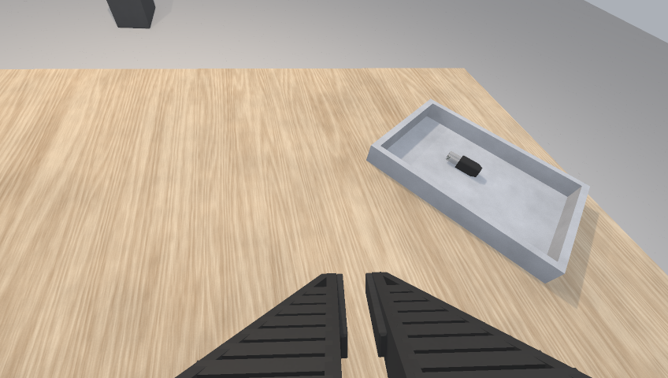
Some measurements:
Q: how far between the tray at (495, 190) and the point at (86, 196)
A: Approximately 42.8 cm
Q: Tell me how far into the scene the point at (580, 84) sits, measured from the camera.
A: Approximately 215.1 cm
Q: Figure out whether the tray at (495, 190) or the point at (471, 142) is nearer the camera.
A: The tray at (495, 190)
Q: What is the depth separation between the plug at (464, 164) and the point at (478, 66), the farther of the two?
A: Approximately 175.6 cm
Q: I'm checking: the point at (120, 194) further than 39 cm from the camera? (yes/no)
A: No
Q: What is the Euclidean distance between the point at (377, 17) and the plug at (464, 164)?
A: Approximately 253.2 cm
Q: Tell me how much more distant the point at (510, 185) is than the point at (86, 196).
A: Approximately 8.6 cm
